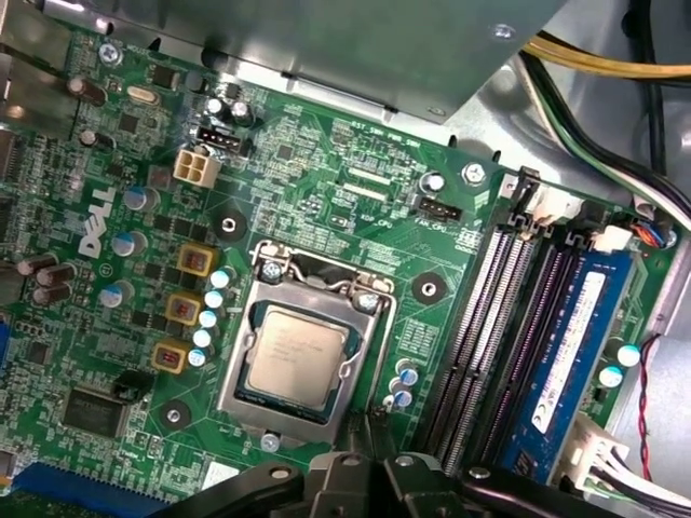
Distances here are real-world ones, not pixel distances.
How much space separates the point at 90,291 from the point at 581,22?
0.687 feet

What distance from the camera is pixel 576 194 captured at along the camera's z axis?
0.155 metres

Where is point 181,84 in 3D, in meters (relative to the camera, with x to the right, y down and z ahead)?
(-0.058, -0.064, 0.151)

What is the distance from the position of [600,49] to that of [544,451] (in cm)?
14.6

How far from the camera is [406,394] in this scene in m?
0.154

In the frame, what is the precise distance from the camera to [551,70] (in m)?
0.158

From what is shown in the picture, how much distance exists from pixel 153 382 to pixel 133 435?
2.3 centimetres

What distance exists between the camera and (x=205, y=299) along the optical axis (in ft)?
0.493

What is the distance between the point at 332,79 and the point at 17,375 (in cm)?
16.2

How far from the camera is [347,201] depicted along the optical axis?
154 mm

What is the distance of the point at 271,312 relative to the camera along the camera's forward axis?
15.3cm

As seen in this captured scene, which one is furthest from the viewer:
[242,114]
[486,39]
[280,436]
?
[280,436]

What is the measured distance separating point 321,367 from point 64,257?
104 millimetres

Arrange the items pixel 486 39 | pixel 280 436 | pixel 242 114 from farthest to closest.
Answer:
pixel 280 436, pixel 242 114, pixel 486 39

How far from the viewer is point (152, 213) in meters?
0.155

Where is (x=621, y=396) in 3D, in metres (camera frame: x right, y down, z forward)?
(0.108, 0.052, 0.165)

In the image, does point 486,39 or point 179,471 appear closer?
point 486,39

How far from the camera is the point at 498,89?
15.8 centimetres

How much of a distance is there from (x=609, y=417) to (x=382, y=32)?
6.26 inches

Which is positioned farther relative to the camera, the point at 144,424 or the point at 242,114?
the point at 144,424

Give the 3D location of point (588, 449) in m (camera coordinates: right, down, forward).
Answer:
(0.080, 0.061, 0.139)

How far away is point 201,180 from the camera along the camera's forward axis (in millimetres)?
141
